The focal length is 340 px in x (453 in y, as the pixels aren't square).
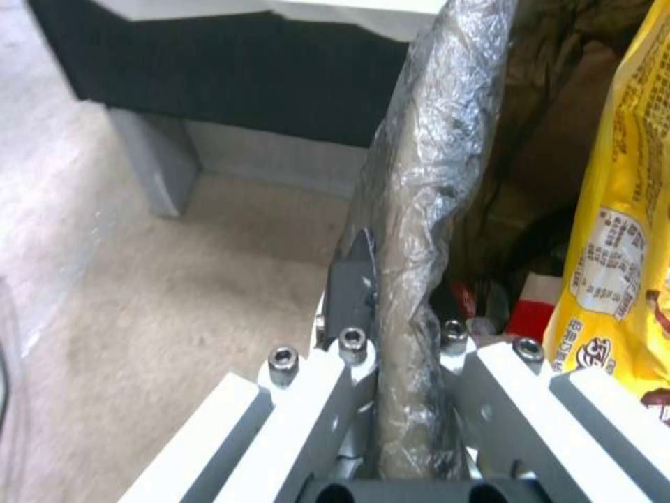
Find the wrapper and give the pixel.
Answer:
(621, 230)

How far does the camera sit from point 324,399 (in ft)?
0.23

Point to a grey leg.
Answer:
[150, 168]

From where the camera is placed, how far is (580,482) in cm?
5.3
